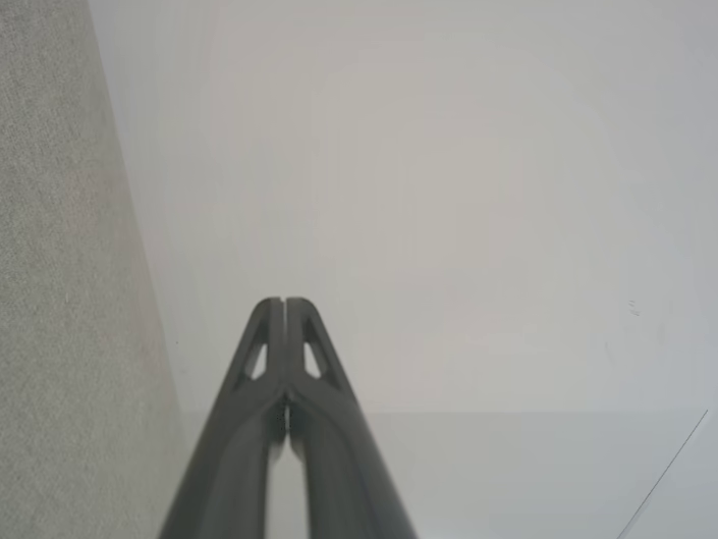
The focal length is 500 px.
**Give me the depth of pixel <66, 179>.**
26.4 cm

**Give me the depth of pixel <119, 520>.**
36.1 cm

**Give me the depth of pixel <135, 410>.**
40.3 cm

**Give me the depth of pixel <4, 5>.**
19.6 cm

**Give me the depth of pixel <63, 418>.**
26.3 cm

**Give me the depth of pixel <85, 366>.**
29.3 cm

